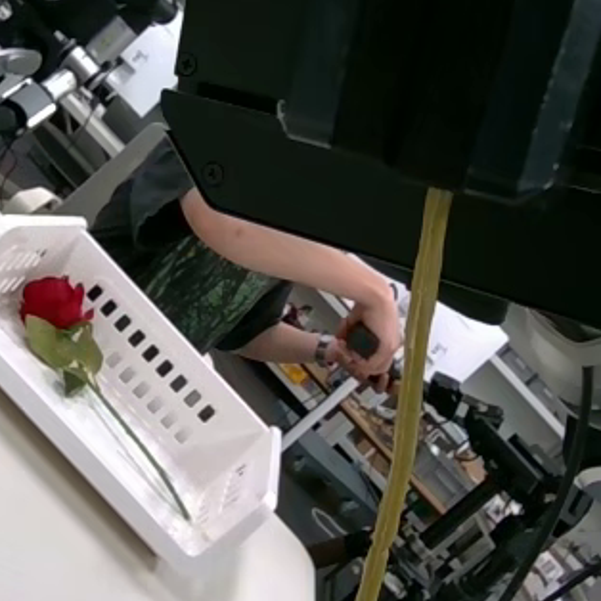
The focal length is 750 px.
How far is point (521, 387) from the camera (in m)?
5.517
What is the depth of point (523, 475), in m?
1.143
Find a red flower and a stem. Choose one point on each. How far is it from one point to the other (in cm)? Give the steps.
Red flower: at (56, 301), depth: about 81.2 cm
Stem: at (94, 383), depth: about 82.6 cm
Difference across the image: about 9.9 cm
Depth difference = 82.6 - 81.2 = 1.4 cm
Straight-line distance = sqrt(difference across the image^2 + depth difference^2) = sqrt(9.9^2 + 1.4^2) = 10.0 cm
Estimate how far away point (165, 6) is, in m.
2.116
